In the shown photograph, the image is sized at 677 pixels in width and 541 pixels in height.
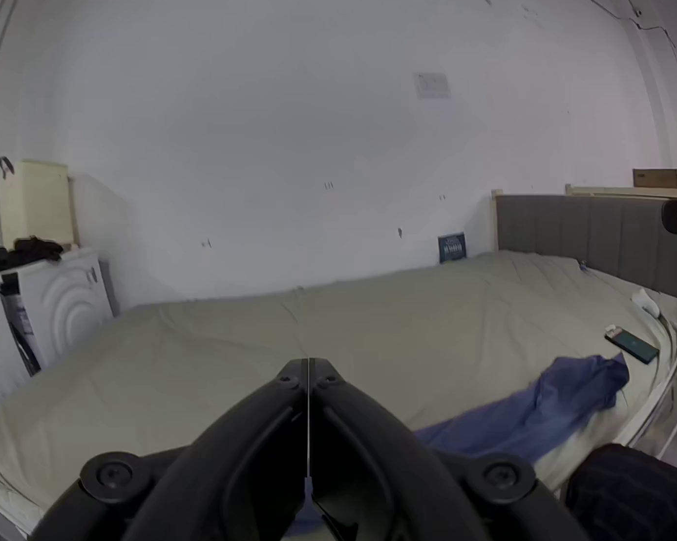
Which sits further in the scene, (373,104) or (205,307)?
(373,104)

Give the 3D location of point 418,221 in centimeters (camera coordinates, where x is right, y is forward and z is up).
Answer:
(42.7, 142.2, 25.4)

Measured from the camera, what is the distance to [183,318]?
97.3 centimetres

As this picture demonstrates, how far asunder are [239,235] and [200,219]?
0.218m

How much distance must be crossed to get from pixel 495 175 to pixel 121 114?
2.177m

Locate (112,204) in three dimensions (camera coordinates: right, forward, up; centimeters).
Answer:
(-120.3, 112.0, 32.7)

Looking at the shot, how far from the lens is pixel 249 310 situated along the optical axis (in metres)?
1.038

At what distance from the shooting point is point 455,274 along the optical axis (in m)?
1.159

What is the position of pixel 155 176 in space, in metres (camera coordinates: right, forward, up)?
(-0.924, 1.139, 0.461)

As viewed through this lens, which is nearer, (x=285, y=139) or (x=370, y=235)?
(x=285, y=139)

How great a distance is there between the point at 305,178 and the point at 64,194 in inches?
53.26

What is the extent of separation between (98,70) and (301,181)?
1.464 metres

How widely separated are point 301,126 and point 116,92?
3.613ft

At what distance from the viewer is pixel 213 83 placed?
3.542ft

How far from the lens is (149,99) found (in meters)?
1.031

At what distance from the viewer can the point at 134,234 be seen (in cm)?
118.3

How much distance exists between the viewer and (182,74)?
3.392 ft

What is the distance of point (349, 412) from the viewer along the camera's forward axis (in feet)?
0.254

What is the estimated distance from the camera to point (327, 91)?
1190 millimetres

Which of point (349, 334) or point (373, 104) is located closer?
point (349, 334)

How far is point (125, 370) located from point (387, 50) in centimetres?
182.6
